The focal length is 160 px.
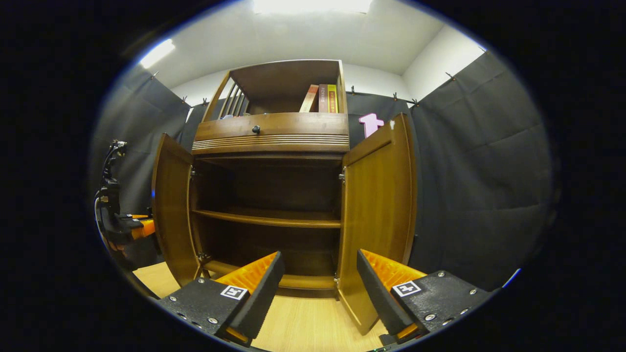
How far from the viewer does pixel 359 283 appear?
0.256 m

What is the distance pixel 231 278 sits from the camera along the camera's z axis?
79 mm

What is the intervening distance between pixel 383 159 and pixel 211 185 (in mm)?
670

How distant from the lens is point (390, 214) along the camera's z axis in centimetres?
19.3

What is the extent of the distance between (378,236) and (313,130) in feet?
1.216

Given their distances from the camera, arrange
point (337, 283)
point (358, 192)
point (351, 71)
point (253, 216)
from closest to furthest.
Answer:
point (358, 192), point (337, 283), point (253, 216), point (351, 71)

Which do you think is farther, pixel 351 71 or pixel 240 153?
pixel 351 71

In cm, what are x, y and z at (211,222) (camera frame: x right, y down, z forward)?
(-45.7, 21.4, 56.6)

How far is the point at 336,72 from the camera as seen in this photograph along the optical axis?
613mm

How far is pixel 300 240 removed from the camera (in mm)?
785

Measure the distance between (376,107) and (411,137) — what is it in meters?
1.107

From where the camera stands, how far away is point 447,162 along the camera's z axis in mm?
781

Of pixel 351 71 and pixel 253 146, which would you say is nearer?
pixel 253 146

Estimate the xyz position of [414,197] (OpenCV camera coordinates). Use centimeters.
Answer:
(11.2, 2.2, 14.8)

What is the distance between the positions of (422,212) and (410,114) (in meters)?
0.898

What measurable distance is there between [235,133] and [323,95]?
435mm

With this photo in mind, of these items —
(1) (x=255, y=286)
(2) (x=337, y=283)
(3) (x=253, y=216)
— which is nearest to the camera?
(1) (x=255, y=286)

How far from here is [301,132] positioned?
17.62 inches

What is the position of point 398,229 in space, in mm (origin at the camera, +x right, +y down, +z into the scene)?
(106, 71, 167)

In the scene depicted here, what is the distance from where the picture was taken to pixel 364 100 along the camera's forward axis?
1.038 meters

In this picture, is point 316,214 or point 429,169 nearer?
point 316,214

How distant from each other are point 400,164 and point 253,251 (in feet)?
2.701

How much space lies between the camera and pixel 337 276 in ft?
1.343
